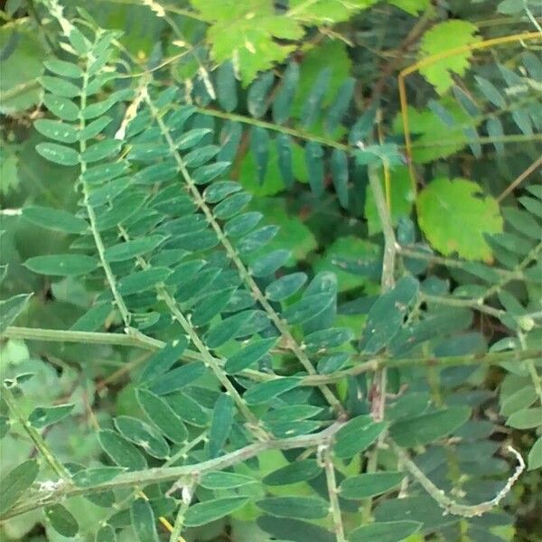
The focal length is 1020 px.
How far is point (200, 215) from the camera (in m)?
0.32
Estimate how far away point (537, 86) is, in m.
0.35
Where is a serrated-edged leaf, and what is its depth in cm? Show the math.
Position in the image: (457, 214)
Edges: (425, 188), (490, 252)
Size in pixels = sqrt((490 - 425)^2 + (252 - 188)^2) = 91 px
Actual size: about 3.5 cm
Depth = focal length * actual size / size in pixels = 1020 * 3.5 / 91 = 39.2 cm
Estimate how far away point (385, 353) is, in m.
0.32
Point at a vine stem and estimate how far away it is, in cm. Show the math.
Position in the image: (239, 264)
Edges: (144, 98), (337, 413)
Size in pixels = sqrt((337 - 144)^2 + (413 - 98)^2) = 369 px
Actual size: about 11.6 cm
Depth = focal length * actual size / size in pixels = 1020 * 11.6 / 369 = 32.1 cm
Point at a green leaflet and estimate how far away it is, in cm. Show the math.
Position in the image: (428, 426)
Edges: (391, 437), (470, 413)
Size in pixels = sqrt((470 - 391)^2 + (437 - 413)^2) = 83 px
Actual size: about 2.4 cm
Depth = focal length * actual size / size in pixels = 1020 * 2.4 / 83 = 29.5 cm
